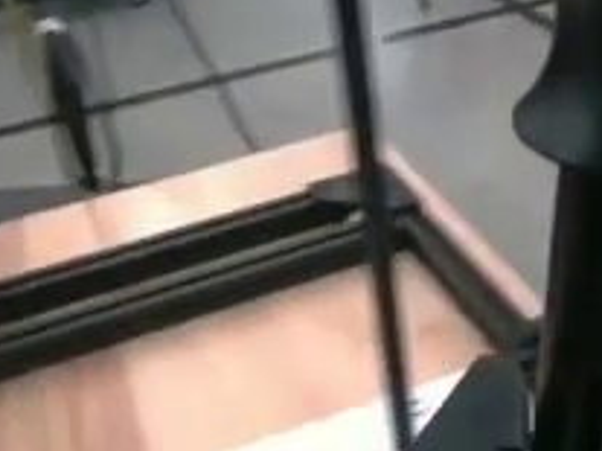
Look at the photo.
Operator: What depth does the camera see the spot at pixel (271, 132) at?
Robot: Roughly 251.3 cm
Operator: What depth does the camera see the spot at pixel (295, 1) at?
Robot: Roughly 324.7 cm
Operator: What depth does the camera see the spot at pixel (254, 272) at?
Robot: Roughly 58.3 cm
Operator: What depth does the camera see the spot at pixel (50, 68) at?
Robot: Roughly 133.7 cm
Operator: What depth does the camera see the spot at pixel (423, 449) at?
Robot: Roughly 7.8 cm
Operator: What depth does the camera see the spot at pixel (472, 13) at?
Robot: Roughly 300.5 cm
